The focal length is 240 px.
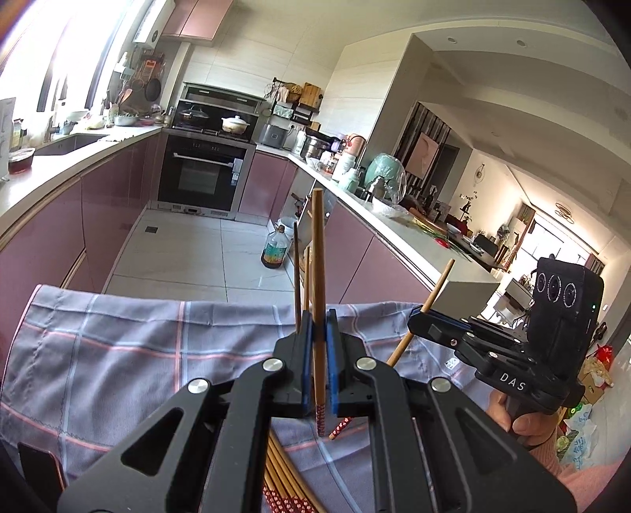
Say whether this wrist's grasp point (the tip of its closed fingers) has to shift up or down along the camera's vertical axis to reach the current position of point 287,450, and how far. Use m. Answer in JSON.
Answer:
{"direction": "down", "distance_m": 0.208}

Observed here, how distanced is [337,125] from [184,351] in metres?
2.298

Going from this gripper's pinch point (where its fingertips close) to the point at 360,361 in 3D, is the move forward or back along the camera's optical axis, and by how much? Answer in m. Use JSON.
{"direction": "back", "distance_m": 0.048}

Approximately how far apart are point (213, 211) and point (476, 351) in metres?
2.435

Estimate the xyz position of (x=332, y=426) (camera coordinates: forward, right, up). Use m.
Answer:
(0.279, 0.021, -0.240)

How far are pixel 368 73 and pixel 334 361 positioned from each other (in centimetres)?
236.2

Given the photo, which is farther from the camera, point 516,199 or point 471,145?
point 516,199

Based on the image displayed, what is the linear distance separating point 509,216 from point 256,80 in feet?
18.666

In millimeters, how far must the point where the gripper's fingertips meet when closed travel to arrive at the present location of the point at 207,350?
267

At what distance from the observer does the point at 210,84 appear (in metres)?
1.920

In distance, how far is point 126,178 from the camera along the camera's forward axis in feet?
3.631

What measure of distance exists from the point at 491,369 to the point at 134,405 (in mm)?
355

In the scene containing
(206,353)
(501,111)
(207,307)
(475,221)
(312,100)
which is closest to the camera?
(206,353)

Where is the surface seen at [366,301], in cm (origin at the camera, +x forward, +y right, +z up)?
(105.6, 22.2, -20.4)

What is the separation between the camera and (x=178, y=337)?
30.7 centimetres

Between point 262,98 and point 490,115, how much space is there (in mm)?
2615

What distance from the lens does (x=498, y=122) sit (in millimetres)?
2130

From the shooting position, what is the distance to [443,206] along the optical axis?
8.791ft

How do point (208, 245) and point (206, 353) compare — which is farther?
point (208, 245)

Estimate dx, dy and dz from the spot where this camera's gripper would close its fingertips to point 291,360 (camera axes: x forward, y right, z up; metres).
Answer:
(-0.044, -0.010, -0.005)

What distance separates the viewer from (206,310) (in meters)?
0.371

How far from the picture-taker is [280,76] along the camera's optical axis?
213.9cm

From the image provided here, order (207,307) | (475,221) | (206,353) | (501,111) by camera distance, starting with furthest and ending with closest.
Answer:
(475,221)
(501,111)
(207,307)
(206,353)

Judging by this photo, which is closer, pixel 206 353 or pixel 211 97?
pixel 206 353

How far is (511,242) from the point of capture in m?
4.219

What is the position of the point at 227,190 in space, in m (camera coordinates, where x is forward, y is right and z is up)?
(2.158, -0.857, 0.626)

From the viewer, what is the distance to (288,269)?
1.931m
